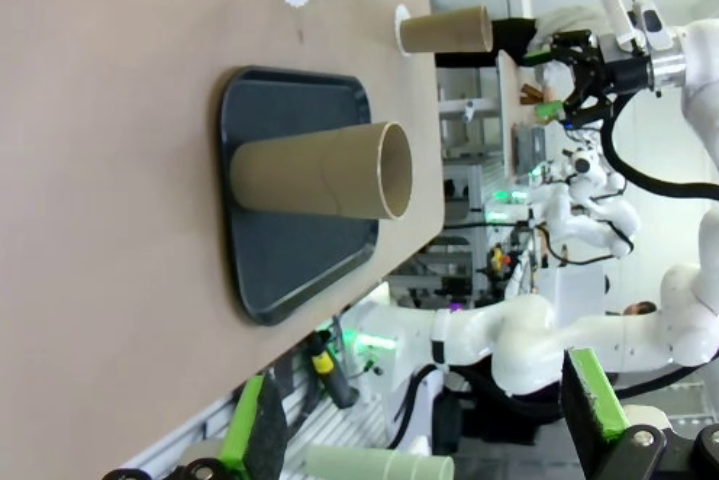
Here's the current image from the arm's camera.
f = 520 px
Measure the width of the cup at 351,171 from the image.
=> 7.1 centimeters
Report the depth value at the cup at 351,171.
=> 42.2 centimeters
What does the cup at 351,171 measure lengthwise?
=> 17.2 centimeters
